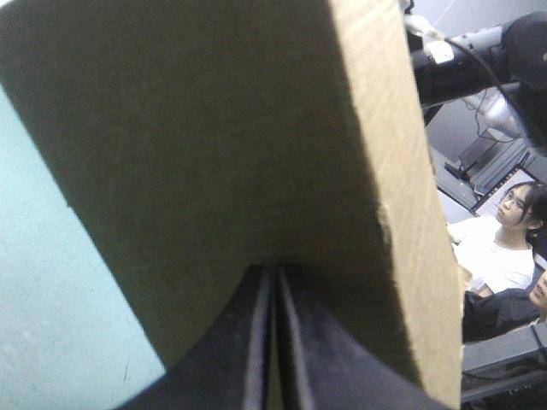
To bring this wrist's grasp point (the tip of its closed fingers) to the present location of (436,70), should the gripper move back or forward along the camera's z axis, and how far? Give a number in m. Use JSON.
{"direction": "forward", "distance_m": 0.256}

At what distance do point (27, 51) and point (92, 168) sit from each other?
1.39 inches

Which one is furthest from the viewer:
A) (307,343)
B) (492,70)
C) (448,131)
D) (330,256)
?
(448,131)

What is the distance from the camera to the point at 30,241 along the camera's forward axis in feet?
1.50

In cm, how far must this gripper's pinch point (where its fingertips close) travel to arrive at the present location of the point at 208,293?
2.4

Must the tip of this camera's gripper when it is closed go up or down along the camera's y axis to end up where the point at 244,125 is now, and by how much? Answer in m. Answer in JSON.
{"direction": "up", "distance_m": 0.046}

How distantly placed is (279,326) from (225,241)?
0.094 ft

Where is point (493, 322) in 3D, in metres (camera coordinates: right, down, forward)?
(0.610, 0.379, 1.165)

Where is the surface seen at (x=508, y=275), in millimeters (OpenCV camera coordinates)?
(753, 290, 1346)

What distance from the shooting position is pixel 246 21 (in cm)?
9.1

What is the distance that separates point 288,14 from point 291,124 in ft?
0.08

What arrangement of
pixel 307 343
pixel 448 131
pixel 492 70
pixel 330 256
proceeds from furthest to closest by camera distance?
pixel 448 131 → pixel 492 70 → pixel 330 256 → pixel 307 343

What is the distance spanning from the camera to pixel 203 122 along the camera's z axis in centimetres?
10.5

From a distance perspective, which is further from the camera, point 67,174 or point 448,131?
point 448,131

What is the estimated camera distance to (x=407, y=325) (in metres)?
0.11

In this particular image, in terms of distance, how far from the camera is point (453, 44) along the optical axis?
372 millimetres

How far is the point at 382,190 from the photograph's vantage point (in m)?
0.10

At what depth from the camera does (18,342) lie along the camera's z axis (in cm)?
38.6

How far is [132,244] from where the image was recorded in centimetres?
13.5

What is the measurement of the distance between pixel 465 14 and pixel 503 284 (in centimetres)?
188.3

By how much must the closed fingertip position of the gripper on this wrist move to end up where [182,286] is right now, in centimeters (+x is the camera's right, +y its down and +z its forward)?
(-2.9, 0.1, 1.5)

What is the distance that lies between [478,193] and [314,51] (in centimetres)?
224.5

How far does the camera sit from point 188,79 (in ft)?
0.33

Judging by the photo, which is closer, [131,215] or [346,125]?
[346,125]

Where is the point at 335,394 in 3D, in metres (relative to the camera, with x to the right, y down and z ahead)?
(0.009, 0.030, 0.061)

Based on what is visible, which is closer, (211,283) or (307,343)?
(307,343)

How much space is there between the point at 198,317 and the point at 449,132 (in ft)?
9.22
